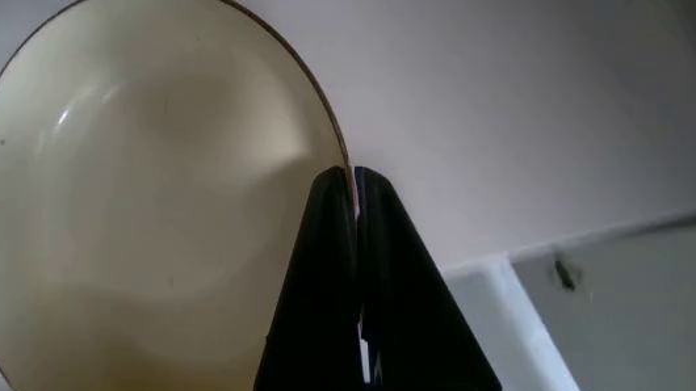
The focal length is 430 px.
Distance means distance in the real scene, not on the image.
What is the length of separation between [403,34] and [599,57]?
76 mm

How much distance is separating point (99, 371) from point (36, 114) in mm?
97

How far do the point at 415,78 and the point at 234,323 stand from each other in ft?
0.392

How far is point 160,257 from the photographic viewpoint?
0.527 feet

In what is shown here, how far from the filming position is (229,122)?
6.08 inches

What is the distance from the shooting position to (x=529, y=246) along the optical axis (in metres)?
0.163

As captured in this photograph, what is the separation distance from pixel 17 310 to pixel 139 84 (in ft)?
0.302

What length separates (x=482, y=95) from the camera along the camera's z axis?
17.5 centimetres

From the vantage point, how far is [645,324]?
0.252 metres

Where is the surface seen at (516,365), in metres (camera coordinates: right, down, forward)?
(0.203, 0.206, 0.537)

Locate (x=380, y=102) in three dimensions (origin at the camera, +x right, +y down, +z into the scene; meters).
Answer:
(0.013, -0.038, 0.177)

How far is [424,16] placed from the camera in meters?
0.184

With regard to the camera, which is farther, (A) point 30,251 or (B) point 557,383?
(B) point 557,383

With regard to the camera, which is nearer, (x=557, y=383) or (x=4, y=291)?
(x=4, y=291)

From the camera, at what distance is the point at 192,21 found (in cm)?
14.3

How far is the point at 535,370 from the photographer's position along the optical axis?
1.754 ft

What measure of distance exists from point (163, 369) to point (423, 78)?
149mm

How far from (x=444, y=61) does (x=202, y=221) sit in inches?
4.55

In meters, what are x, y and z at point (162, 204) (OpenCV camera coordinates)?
(-0.071, 0.003, 0.161)

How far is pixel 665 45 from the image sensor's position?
0.565ft
